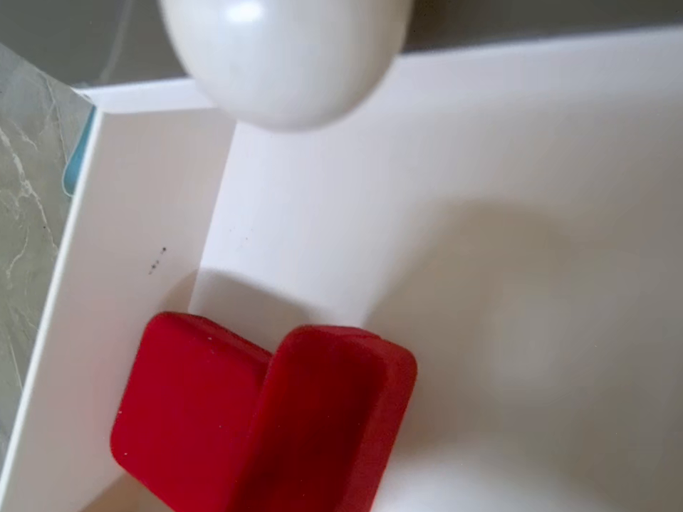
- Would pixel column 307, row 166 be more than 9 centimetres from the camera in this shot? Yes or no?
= yes
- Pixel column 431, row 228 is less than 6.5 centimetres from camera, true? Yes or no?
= no
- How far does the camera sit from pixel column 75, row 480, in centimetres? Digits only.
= 15.0
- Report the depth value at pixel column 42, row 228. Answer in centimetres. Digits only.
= 36.9
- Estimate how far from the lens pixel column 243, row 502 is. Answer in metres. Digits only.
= 0.113
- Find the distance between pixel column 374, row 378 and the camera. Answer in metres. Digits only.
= 0.110
